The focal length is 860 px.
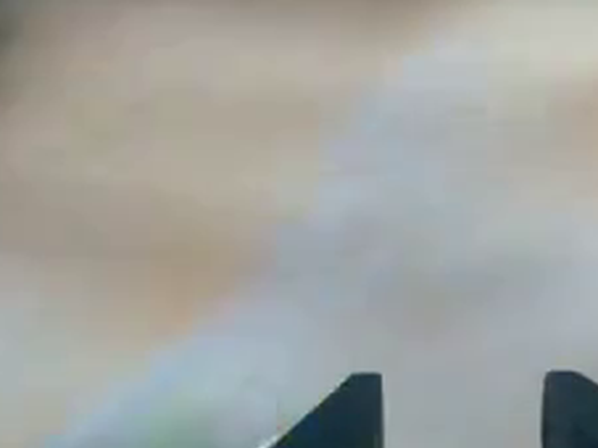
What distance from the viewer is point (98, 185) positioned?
0.41 m

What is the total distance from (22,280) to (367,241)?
189mm

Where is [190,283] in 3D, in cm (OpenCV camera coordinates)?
(-4.4, 2.5, 36.8)

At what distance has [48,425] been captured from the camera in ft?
1.31

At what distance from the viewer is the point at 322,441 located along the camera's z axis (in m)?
0.08

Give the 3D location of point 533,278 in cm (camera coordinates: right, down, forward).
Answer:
(8.0, 1.8, 28.3)

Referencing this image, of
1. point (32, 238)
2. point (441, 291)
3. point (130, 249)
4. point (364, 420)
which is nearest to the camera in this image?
point (364, 420)

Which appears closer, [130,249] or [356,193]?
[356,193]

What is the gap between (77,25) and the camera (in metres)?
0.44

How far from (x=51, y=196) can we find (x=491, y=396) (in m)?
0.24

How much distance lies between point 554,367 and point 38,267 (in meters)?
0.26

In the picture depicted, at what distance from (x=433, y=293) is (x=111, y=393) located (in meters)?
0.16

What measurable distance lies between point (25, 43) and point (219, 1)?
0.12 metres

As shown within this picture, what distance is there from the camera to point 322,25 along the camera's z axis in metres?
0.35

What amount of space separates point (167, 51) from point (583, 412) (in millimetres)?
339

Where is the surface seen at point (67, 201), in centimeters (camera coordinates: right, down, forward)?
(-10.7, -1.0, 41.9)

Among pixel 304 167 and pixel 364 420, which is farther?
pixel 304 167

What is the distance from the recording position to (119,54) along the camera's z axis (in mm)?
418

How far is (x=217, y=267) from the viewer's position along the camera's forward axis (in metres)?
0.36

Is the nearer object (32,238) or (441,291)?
(441,291)

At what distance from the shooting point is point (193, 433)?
1.155 feet

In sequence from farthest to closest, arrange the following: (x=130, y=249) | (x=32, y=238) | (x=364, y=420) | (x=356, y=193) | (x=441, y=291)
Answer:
(x=32, y=238)
(x=130, y=249)
(x=356, y=193)
(x=441, y=291)
(x=364, y=420)

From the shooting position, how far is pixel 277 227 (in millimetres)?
348
